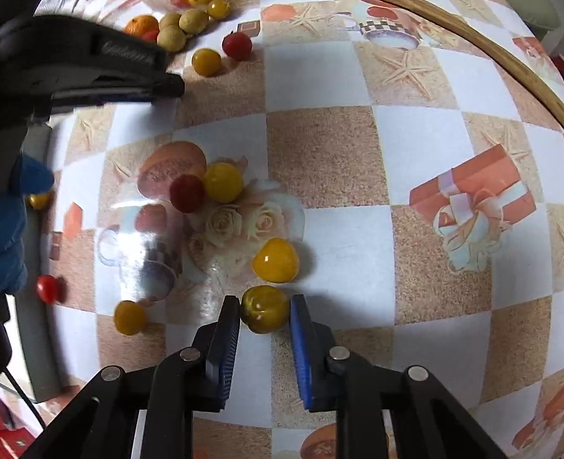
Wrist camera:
Q1. Which object has the greater depth, the yellow-green tomato at (265, 309) or the red tomato at (187, 192)?
A1. the red tomato

Q2. The point at (218, 98) vs the point at (347, 208): is the first one nearer the camera? Return a boolean.
A2. false

Q3. Work out how far the yellow tomato at (275, 259) is from the camera's viewpoint. A rough figure will do.
A3. 121 millimetres

Q4. From this vantage point, how far off is the point at (100, 130)? A rough figure will do.
A4. 178 millimetres

Q5. farther from camera: the point at (69, 179) or the point at (238, 398)?
A5. the point at (69, 179)

